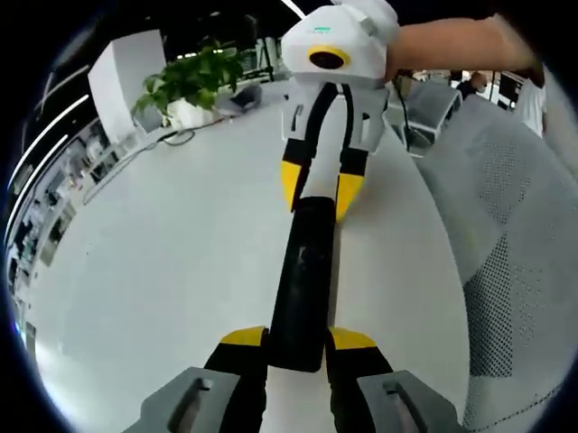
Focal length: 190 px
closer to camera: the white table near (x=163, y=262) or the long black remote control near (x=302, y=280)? The long black remote control
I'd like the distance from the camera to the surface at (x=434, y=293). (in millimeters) 126mm
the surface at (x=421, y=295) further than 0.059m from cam Yes
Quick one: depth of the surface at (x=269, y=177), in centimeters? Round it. 24cm
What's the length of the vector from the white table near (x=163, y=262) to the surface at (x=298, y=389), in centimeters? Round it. 19cm
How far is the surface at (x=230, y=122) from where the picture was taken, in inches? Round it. 18in
